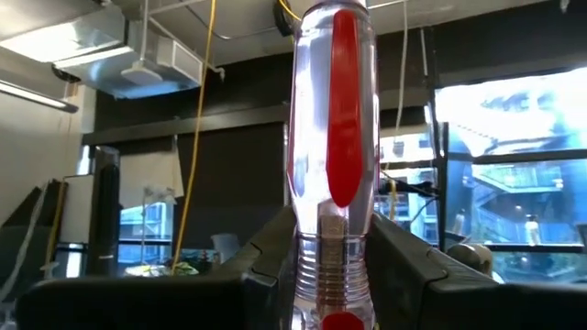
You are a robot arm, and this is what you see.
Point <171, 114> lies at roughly 367 cm from the camera.
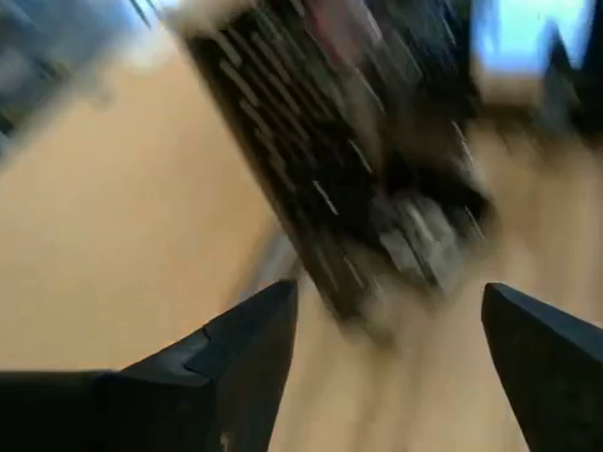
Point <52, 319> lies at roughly 68 cm from the camera.
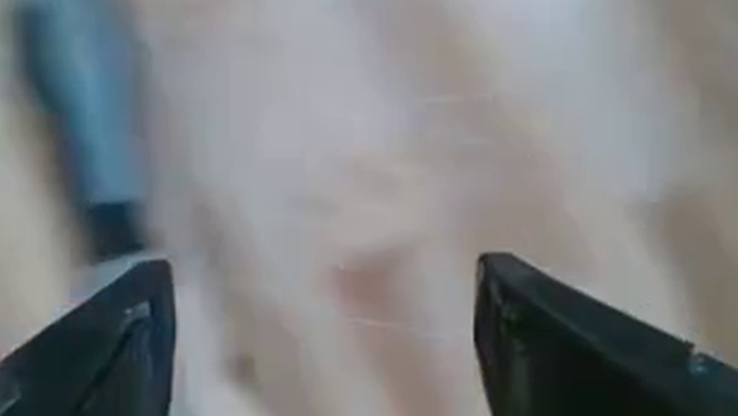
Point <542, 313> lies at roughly 9 cm from the camera.
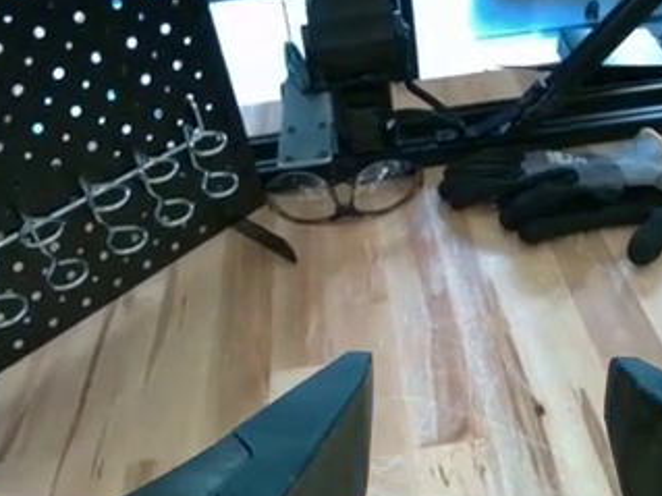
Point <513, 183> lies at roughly 54 cm from the camera.
